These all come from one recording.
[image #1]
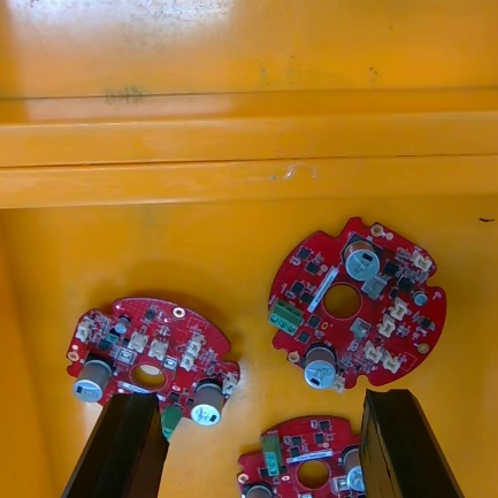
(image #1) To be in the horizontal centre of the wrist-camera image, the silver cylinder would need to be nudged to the right.
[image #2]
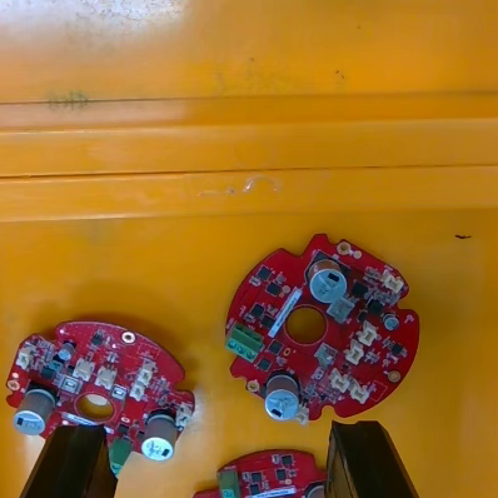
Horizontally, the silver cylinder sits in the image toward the left.
